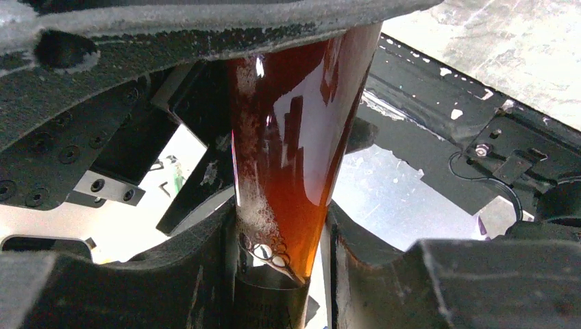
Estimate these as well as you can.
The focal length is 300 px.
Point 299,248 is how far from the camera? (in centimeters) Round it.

11 cm

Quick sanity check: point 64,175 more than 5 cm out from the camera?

Yes

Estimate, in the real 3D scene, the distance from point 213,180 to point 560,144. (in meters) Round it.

0.27 m

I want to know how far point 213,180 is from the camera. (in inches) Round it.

6 in

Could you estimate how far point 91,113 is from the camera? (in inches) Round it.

4 in

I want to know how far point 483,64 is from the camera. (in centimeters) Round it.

25 cm

